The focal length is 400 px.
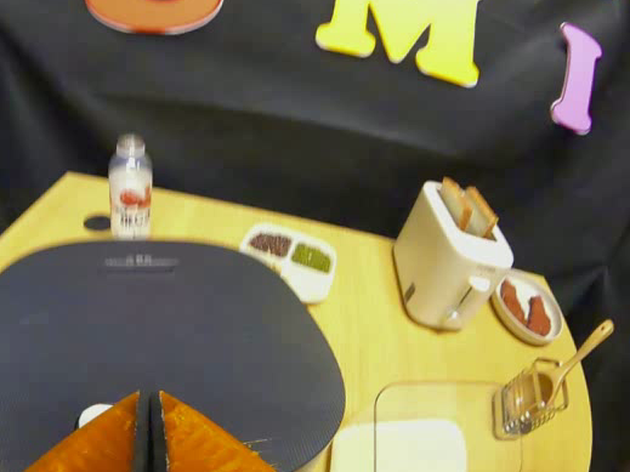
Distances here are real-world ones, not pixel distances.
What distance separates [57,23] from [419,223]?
2.475 ft

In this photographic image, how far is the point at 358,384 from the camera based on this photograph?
17.54 inches

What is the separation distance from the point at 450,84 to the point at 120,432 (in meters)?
0.813

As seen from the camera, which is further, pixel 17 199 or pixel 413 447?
pixel 17 199

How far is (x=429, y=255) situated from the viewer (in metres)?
0.557

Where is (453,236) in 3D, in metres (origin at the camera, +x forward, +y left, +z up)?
(0.517, -0.196, 0.001)

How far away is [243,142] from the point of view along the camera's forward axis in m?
0.713

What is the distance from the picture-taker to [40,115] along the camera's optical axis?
61.7cm

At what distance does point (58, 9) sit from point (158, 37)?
8.18 inches

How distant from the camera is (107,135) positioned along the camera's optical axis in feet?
2.143

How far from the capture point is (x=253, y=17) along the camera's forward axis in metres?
0.585

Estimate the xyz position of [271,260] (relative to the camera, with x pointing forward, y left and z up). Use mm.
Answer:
(575, 64, -41)

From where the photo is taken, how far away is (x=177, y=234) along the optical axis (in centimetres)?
57.9

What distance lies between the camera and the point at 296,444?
0.556ft

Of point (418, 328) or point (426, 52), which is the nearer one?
point (418, 328)

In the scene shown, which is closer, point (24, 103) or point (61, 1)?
point (61, 1)

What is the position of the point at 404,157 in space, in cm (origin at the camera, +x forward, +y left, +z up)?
(78.6, -19.7, 17.9)

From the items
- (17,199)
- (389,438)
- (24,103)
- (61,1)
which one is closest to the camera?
(389,438)

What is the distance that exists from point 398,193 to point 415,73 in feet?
0.937

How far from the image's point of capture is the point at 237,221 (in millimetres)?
659

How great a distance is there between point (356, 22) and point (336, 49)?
0.241 feet

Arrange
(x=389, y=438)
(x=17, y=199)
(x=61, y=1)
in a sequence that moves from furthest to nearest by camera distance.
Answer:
(x=17, y=199) > (x=61, y=1) > (x=389, y=438)

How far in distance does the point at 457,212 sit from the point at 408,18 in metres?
0.415
